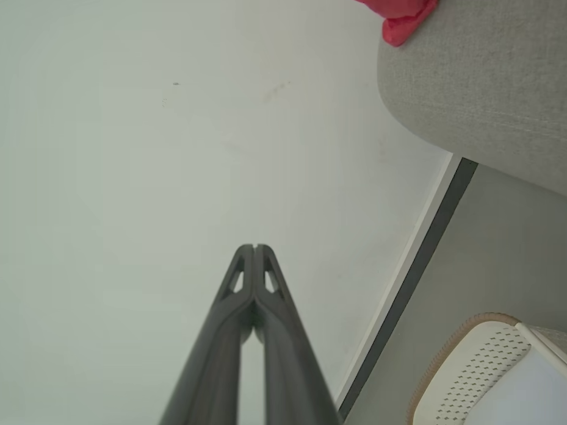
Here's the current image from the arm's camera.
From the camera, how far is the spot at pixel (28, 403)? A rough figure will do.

Maybe 0.71 metres.

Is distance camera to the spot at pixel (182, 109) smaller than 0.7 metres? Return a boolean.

true

